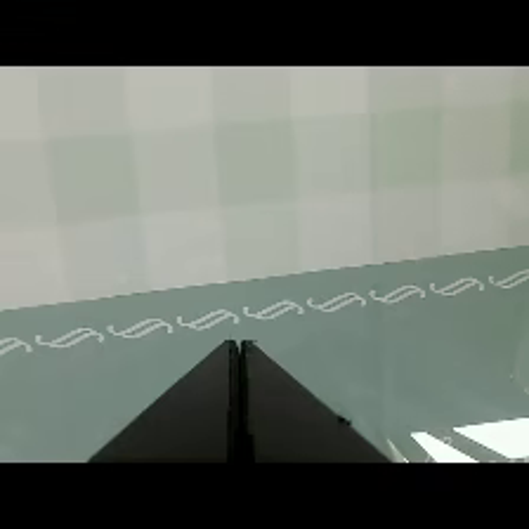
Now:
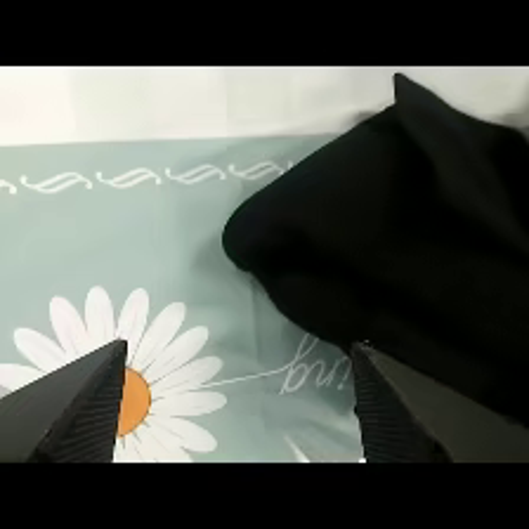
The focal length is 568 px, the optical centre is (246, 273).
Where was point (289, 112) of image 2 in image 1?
[433, 237]
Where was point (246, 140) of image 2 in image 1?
[388, 268]
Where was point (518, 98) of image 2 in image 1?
out of view
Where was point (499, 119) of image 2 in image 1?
out of view
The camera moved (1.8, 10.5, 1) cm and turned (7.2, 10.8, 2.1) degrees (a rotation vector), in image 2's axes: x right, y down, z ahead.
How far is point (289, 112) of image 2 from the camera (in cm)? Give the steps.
Same point in image 1: (433, 237)
Lens distortion: small
With the camera's turn undone = (433, 237) rotated by (-7.2, -10.8, -2.1) degrees = (320, 304)
Parallax in y = 304 - 112 = 192 px
Pixels from centre = 304 - 273 = 31 px
Depth = (focal length × move down - pixels from centre × move ahead) / parallax = (568 × 10.5 - 31 × 1) / 192 = (5964 - 31) / 192 = 5933 / 192 = 30.9 cm
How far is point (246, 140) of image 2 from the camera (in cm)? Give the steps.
Same point in image 1: (388, 268)
Lens distortion: small
With the camera's turn undone = (388, 268) rotated by (-7.2, -10.8, -2.1) degrees = (280, 336)
Parallax in y = 336 - 140 = 196 px
Pixels from centre = 336 - 273 = 63 px
Depth = (focal length × move down - pixels from centre × move ahead) / parallax = (568 × 10.5 - 63 × 1) / 196 = (5964 - 63) / 196 = 5901 / 196 = 30.1 cm
